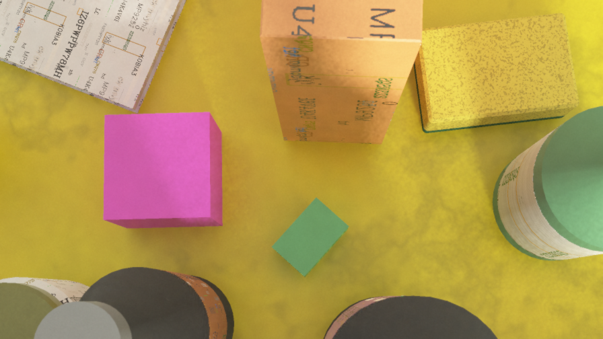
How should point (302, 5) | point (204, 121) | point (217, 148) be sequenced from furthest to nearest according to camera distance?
point (217, 148), point (204, 121), point (302, 5)

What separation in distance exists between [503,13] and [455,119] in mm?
90

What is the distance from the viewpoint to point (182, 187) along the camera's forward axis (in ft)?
1.539

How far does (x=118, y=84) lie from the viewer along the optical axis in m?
0.524

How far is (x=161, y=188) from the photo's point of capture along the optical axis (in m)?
0.469

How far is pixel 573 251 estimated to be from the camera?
0.439 m

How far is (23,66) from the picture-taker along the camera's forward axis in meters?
0.541

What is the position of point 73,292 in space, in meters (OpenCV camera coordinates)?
(-0.123, 0.067, 0.459)

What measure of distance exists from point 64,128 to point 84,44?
0.054 metres

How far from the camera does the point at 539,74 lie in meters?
0.500

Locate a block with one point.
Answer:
[310,237]

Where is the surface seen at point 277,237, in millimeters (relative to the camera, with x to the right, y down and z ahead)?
(-15, 42, 523)

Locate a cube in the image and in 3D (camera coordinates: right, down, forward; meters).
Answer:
(163, 170), at (-0.076, 0.001, 0.471)

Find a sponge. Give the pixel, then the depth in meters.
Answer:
(494,73), 0.501 meters

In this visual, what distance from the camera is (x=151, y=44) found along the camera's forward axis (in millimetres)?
527

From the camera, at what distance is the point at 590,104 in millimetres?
531

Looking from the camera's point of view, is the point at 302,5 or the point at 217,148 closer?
the point at 302,5

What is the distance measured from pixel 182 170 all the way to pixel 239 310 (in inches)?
3.97

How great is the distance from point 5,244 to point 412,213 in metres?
0.252

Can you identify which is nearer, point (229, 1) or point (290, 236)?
point (290, 236)
